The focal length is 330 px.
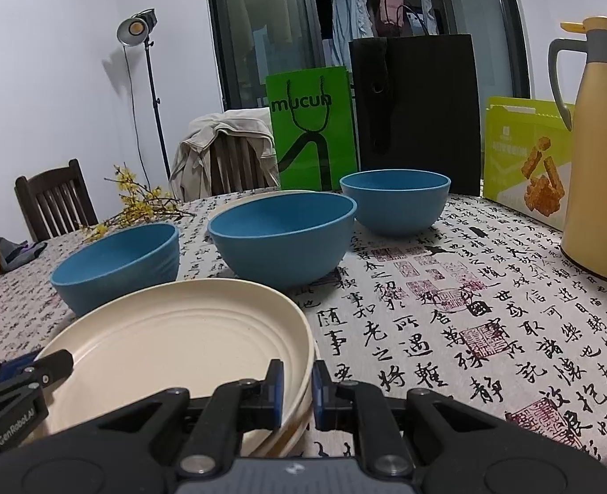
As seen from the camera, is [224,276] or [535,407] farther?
[224,276]

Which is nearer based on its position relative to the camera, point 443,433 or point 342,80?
point 443,433

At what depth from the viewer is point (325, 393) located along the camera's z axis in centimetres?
9.7

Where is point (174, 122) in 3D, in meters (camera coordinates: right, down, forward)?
(-0.799, -0.806, 1.869)

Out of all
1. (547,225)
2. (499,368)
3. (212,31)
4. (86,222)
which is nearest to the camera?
(499,368)

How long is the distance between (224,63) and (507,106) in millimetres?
2008

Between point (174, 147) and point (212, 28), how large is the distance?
908 millimetres

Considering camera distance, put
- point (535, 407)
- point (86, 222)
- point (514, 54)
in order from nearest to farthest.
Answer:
point (535, 407)
point (86, 222)
point (514, 54)

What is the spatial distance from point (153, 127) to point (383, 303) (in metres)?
2.005

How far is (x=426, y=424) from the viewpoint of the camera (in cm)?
6.6

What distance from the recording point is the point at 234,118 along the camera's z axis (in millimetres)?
1382

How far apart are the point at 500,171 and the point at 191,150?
4.072 ft

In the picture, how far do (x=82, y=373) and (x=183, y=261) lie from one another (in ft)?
0.932

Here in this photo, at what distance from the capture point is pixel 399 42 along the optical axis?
0.570 meters

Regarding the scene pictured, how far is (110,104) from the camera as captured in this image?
5.291 feet

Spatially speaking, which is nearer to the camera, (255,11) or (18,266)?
(18,266)

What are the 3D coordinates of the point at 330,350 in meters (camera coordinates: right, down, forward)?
(0.021, 0.080, 0.244)

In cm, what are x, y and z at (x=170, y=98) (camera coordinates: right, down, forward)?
(-82.2, -96.2, 180.9)

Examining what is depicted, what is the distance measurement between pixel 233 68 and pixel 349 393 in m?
2.364

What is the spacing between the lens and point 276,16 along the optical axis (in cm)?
192.2

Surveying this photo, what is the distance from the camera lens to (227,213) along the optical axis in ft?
1.243

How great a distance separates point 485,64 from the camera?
2.100m

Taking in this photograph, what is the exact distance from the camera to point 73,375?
0.175 metres
